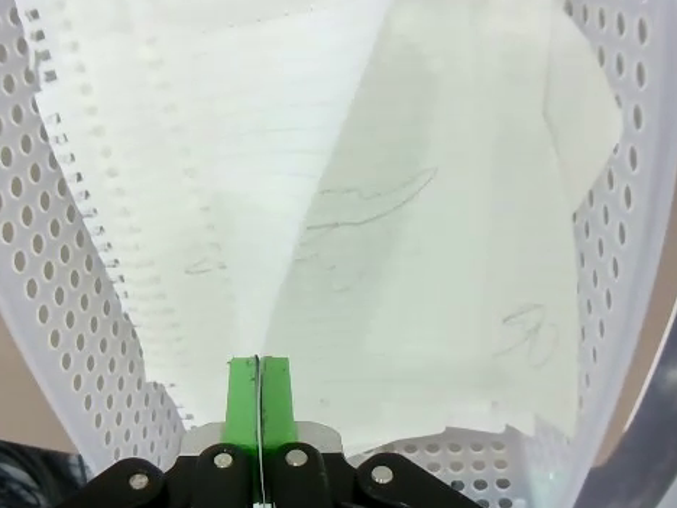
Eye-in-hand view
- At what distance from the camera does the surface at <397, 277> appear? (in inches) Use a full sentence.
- The surface at <397, 277> appears at a camera distance of 8.0 in.
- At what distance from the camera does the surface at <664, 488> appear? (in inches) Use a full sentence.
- The surface at <664, 488> appears at a camera distance of 63.0 in.
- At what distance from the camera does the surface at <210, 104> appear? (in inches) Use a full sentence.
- The surface at <210, 104> appears at a camera distance of 6.9 in.
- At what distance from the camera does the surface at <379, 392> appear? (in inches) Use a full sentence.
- The surface at <379, 392> appears at a camera distance of 9.5 in.
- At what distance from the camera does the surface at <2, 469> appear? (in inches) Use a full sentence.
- The surface at <2, 469> appears at a camera distance of 24.3 in.
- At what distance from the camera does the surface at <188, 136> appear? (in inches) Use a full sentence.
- The surface at <188, 136> appears at a camera distance of 7.2 in.
